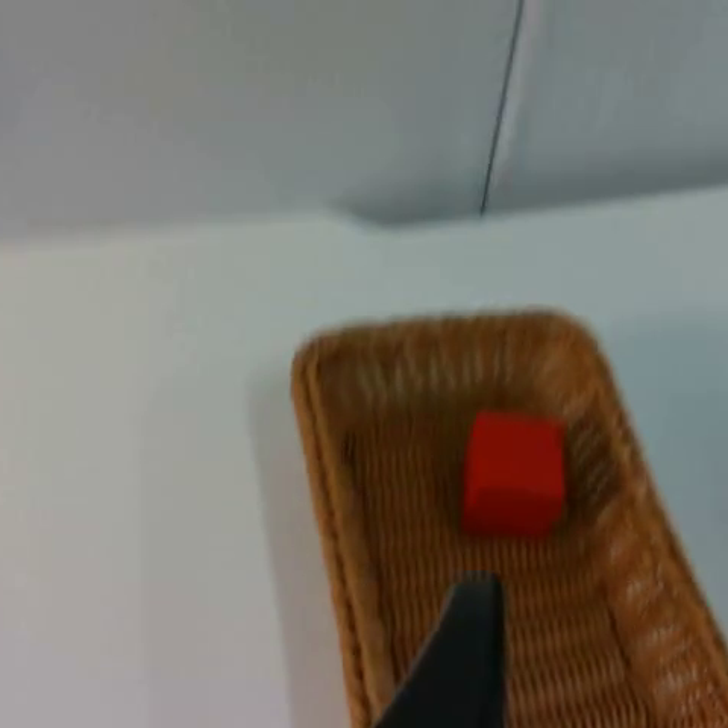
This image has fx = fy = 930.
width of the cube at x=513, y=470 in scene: 2.1 in
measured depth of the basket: 20.0 in
